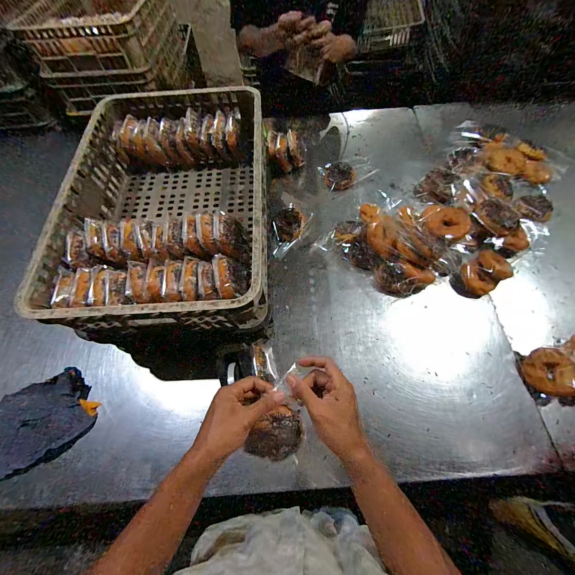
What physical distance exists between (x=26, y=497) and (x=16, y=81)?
1.501 metres

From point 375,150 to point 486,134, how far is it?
0.352 meters

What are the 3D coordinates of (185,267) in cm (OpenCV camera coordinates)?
(-19.7, -3.8, 51.0)

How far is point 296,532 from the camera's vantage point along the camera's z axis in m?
0.360

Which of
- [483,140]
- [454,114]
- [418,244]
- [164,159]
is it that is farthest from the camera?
[454,114]

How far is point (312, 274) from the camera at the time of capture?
75.1cm

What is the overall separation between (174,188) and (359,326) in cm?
61.9

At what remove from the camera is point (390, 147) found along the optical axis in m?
0.964

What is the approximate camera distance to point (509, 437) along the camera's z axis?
0.560 m

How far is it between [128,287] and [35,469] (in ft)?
1.482

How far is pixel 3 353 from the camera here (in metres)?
0.686

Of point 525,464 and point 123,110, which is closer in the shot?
point 525,464

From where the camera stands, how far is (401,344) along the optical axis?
657mm

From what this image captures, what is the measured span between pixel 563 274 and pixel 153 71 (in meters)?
1.543

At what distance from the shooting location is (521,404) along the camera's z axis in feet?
1.927

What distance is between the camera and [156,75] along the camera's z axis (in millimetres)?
1068

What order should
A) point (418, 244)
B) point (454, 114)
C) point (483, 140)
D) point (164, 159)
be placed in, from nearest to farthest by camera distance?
point (418, 244) → point (164, 159) → point (483, 140) → point (454, 114)

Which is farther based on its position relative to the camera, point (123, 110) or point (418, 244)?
point (123, 110)

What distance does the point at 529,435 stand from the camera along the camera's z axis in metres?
0.563

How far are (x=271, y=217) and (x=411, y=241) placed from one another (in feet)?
1.268

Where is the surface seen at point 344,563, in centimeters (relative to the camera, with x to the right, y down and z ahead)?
(7.5, 36.3, 34.3)

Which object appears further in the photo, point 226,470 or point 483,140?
point 483,140

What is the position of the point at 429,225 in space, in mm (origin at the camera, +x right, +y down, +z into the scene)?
(373, -163, 695)
